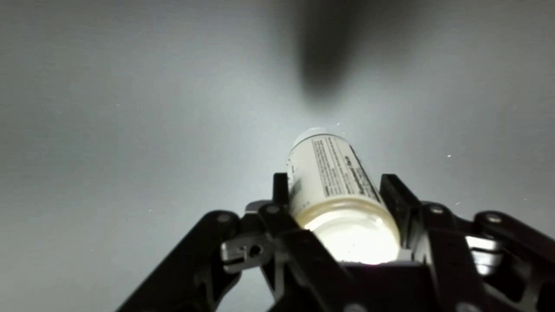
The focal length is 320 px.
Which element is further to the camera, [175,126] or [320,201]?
[175,126]

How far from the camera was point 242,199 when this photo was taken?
37.9 centimetres

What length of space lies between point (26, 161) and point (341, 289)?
17.34 inches

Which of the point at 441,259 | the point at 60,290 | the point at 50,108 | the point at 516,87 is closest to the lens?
the point at 441,259

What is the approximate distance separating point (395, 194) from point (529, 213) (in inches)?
12.44

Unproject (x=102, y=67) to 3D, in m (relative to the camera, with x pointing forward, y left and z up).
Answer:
(0.333, 0.184, 0.094)

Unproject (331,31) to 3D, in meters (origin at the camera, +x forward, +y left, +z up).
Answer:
(0.304, -0.050, 0.121)

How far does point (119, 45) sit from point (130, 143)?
0.105 m

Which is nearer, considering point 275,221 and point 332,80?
point 275,221

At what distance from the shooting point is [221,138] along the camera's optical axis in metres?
0.352

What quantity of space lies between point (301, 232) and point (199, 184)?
293mm

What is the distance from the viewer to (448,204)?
1.191 feet

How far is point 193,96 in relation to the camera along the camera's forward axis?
0.337 m

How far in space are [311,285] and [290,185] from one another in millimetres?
94

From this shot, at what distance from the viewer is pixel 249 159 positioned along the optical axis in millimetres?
360

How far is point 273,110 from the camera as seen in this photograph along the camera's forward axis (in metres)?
0.337

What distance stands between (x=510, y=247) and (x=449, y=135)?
25.5 cm

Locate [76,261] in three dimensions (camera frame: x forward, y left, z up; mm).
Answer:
(433, 275, -142)

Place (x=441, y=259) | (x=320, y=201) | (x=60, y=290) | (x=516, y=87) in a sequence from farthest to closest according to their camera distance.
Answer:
(x=60, y=290) > (x=516, y=87) > (x=320, y=201) > (x=441, y=259)

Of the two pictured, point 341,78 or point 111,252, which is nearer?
point 341,78

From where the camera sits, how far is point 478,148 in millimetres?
336

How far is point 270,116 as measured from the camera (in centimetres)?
33.9

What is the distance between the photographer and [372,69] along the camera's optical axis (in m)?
0.314
